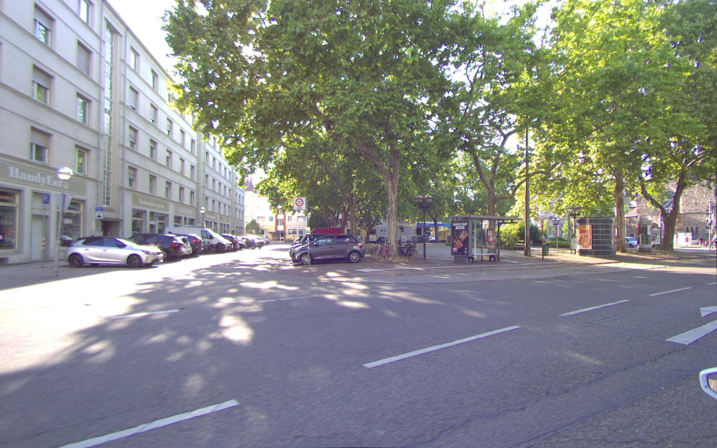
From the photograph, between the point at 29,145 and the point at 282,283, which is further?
the point at 29,145

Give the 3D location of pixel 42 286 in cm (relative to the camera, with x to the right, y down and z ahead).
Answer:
(-865, 156, 998)

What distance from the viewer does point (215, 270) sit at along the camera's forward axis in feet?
46.0

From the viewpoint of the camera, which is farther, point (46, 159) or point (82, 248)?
point (46, 159)

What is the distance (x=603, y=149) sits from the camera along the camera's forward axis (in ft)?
96.4

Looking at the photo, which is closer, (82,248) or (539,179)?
(82,248)

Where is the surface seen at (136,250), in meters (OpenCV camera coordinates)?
(-10.73, 1.09, 17.53)

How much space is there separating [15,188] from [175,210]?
21.5 metres

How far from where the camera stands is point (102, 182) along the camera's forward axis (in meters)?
25.4

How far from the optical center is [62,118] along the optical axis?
20.7 m

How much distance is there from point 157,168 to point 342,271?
2857 cm

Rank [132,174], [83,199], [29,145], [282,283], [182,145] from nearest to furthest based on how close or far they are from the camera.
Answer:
[282,283], [29,145], [83,199], [132,174], [182,145]

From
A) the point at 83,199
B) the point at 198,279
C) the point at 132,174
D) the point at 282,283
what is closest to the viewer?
the point at 282,283

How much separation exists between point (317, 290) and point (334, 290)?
43 cm

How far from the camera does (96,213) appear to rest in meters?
23.4

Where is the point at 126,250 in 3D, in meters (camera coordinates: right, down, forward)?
(-11.16, 1.09, 17.50)

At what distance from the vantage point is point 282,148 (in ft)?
131

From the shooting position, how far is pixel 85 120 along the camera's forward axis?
23233mm

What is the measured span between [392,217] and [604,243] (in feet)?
56.2

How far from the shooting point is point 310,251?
1890 cm

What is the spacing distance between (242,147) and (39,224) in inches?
618

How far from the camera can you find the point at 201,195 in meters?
48.7

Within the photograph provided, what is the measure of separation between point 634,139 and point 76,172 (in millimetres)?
36812
